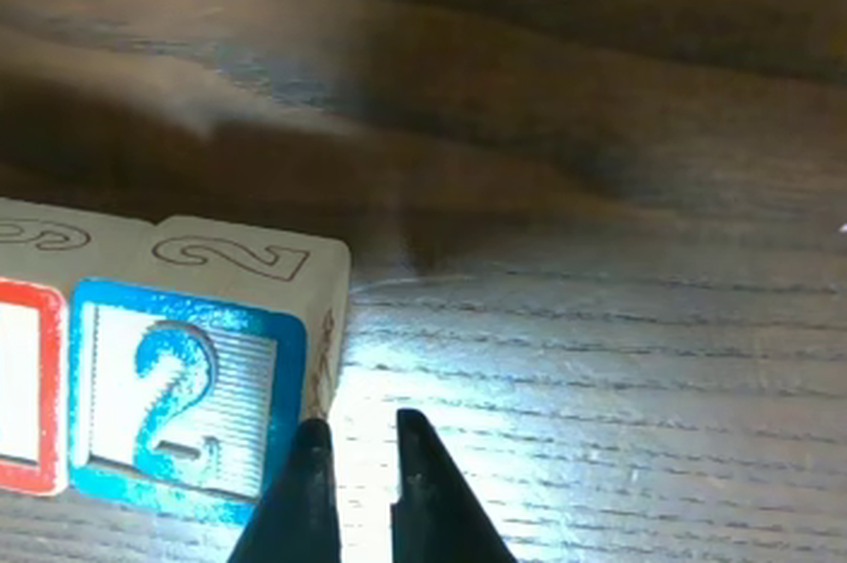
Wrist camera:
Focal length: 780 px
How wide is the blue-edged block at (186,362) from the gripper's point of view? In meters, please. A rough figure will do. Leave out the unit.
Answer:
0.03
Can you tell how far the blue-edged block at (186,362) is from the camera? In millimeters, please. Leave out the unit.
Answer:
92
